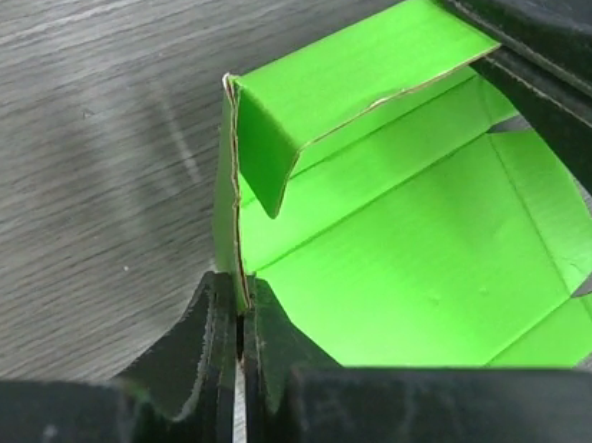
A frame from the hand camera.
Which has the larger distance to the camera, the point at (518, 211) or the point at (357, 76)?
Answer: I'd go with the point at (518, 211).
Can you tell if the point at (27, 297) is closer to the camera than the point at (275, 286)? Answer yes or no.
Answer: Yes
For the point at (374, 146) and the point at (42, 323), whose distance to the camera is larger?
Answer: That would be the point at (374, 146).
Compute the depth of the point at (209, 257) in camera coordinates. In inches, please. No need to be exact.
Answer: I'd say 8 inches.
Estimate the real-world distance between the point at (518, 211) and the point at (42, 323). In inches, please. No need to be exact.
Answer: Best guess: 7 inches.
Find the real distance, not the image one, between the point at (275, 286) and the point at (27, 297). In inches, please. No need to be exact.
Answer: approx 3 inches
From the point at (357, 76), how far is the point at (374, 146), in inches? No need to be exact.
Answer: Best guess: 4 inches.
